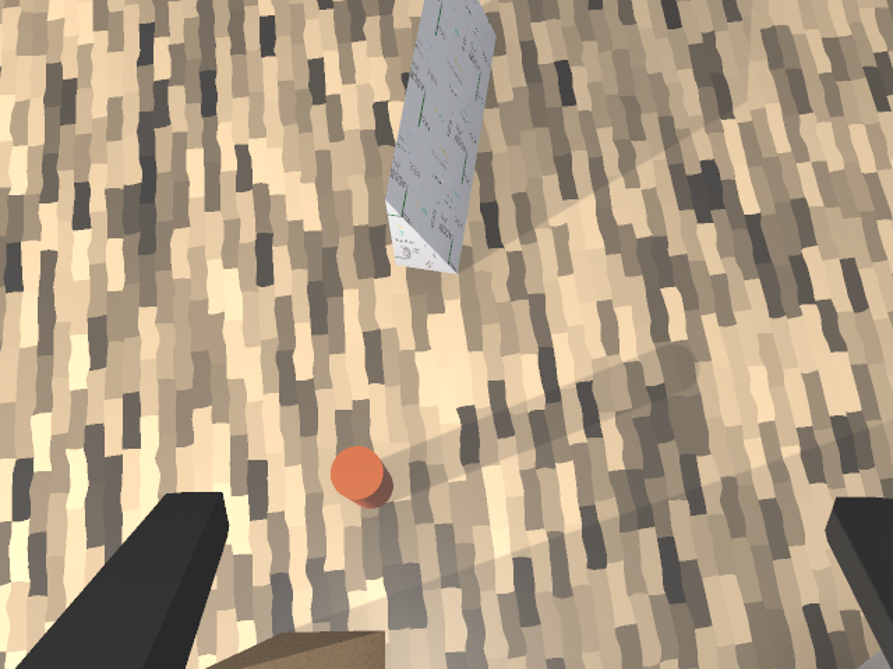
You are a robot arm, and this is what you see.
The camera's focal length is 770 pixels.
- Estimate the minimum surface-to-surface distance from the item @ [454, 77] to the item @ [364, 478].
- Around 10.3 cm.
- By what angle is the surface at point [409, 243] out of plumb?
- Around 0°.
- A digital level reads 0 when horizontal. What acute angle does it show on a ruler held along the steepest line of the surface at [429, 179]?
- Around 67°.
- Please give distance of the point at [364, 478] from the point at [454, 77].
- Around 20.7 cm.
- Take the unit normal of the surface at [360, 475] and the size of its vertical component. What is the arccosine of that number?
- Around 0°.
